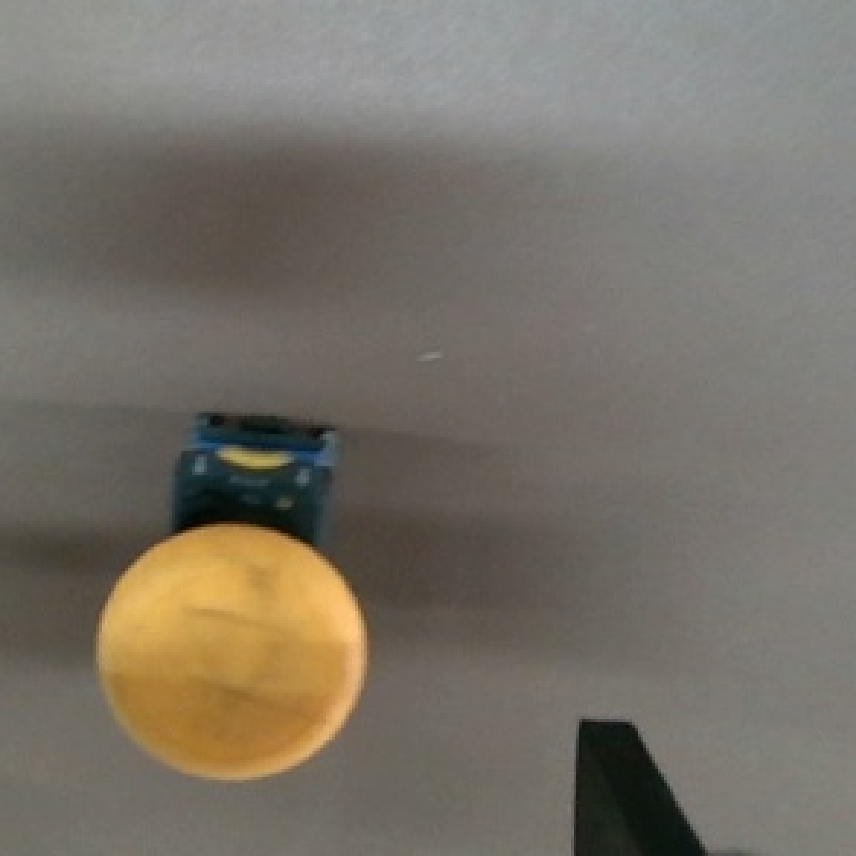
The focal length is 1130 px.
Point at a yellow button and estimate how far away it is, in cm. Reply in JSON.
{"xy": [228, 633], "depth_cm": 16.1}
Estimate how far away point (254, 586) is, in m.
0.160
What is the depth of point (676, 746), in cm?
25.0
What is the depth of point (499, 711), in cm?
24.9
